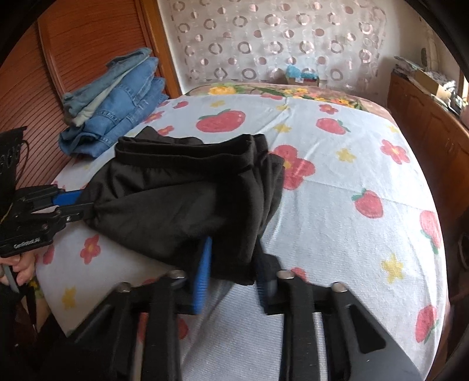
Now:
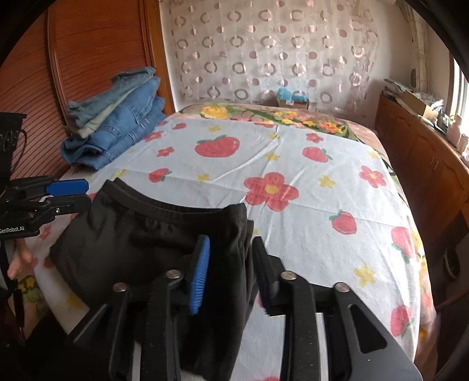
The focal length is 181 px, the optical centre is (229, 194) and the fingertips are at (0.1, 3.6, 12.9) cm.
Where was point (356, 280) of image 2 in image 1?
[383, 276]
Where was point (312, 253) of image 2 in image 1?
[332, 240]
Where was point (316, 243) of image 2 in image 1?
[336, 228]
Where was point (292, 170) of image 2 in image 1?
[306, 143]
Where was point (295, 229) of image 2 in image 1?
[312, 212]
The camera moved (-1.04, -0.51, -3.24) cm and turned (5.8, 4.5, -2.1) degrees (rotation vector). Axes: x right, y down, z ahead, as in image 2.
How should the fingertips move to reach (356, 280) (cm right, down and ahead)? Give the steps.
Match in image 1: (383, 276)
Lens distortion: large, but it has little effect on this depth
Without the rotation = (383, 276) rotated by (-5.8, -4.5, 2.1) degrees = (364, 299)
Shift in y = 299 - 280 = 19 px
Pixels from centre = 299 - 194 = 105 px
Depth = (focal length * move down - pixels from centre * move ahead) / shift = (181 * (-0.51) - 105 * (-3.24)) / 19 = (-92.31 - (-340.2)) / 19 = 247.89 / 19 = 13.0 cm
Right of the camera: about 12.5 cm
Down from the camera: about 8.5 cm
From the fingertips = (right, down, depth) - fingertips = (12.5, 8.5, 13.0) - (0.1, 3.6, 12.9) = (12.4, 4.9, 0.1) cm
Would closing now pinch that exact spot? no
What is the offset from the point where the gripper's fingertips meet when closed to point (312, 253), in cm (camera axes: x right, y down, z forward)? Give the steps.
Match in image 1: (332, 240)
Lens distortion: too large to triangulate
Depth by eye: about 15.4 cm
Right of the camera: about 8.0 cm
Down from the camera: about 5.7 cm
From the fingertips = (right, down, depth) - fingertips = (8.0, 5.7, 15.4) - (0.1, 3.6, 12.9) = (7.9, 2.1, 2.5) cm
Would closing now pinch that exact spot? no
